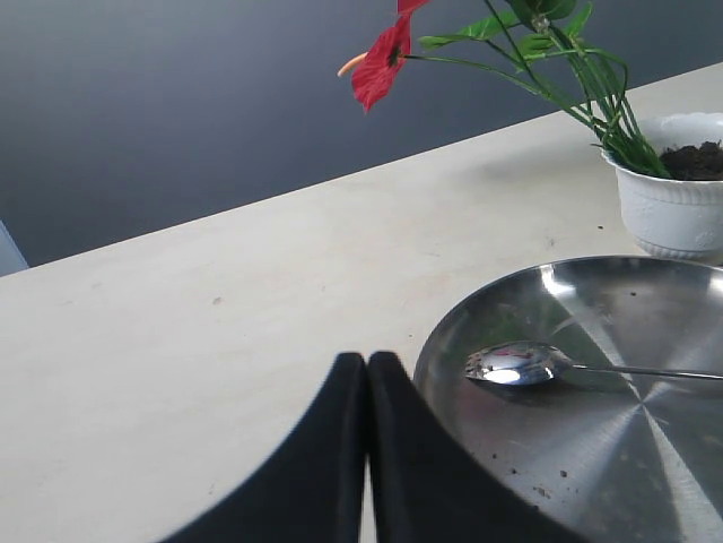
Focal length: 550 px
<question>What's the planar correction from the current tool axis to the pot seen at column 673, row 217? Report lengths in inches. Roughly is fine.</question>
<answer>Right by 9 inches, down by 2 inches</answer>
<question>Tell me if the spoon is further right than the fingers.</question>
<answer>Yes</answer>
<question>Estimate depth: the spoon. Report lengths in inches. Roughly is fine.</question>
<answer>~14 inches</answer>
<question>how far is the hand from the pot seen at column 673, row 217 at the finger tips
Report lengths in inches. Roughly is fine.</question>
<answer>~15 inches</answer>
